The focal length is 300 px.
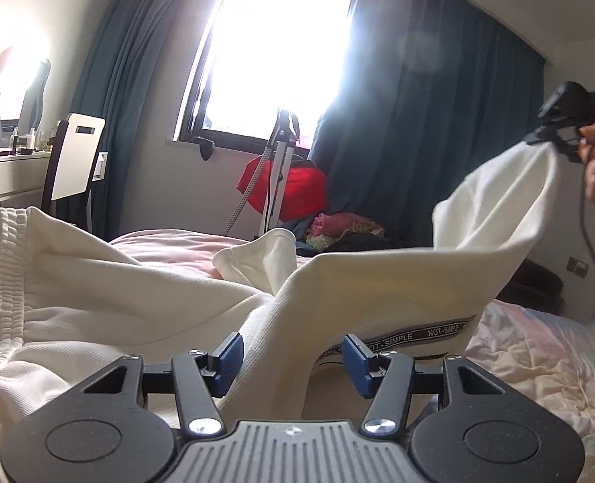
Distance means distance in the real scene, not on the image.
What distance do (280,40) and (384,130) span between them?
2.785ft

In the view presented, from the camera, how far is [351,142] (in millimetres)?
1529

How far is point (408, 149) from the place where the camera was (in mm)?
1572

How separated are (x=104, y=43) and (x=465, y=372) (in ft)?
6.864

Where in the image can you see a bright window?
(276, 60)

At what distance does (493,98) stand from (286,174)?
151.2 cm

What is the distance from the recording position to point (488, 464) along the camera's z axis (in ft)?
0.123

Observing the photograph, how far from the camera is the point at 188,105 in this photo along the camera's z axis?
1570mm

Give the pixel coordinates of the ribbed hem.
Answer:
[3, 277]

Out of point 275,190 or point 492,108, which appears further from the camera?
point 492,108

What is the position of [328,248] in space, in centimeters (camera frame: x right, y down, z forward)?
(13.2, 3.0, 128.0)

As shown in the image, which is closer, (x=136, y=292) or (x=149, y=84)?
(x=136, y=292)

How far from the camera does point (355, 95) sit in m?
1.473

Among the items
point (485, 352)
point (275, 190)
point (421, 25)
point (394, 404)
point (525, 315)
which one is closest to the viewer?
point (394, 404)

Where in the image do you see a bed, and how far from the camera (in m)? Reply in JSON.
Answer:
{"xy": [532, 361], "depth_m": 0.459}

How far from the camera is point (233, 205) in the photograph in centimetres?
163.9

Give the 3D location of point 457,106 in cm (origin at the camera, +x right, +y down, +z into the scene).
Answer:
(97.6, -84.5, 150.4)

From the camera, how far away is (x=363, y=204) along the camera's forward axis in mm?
1640

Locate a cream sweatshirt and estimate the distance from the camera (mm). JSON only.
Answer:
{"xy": [139, 293], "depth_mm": 249}

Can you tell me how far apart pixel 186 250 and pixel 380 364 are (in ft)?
1.598

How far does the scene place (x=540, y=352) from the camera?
1.639ft

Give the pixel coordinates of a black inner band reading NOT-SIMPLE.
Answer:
(424, 334)
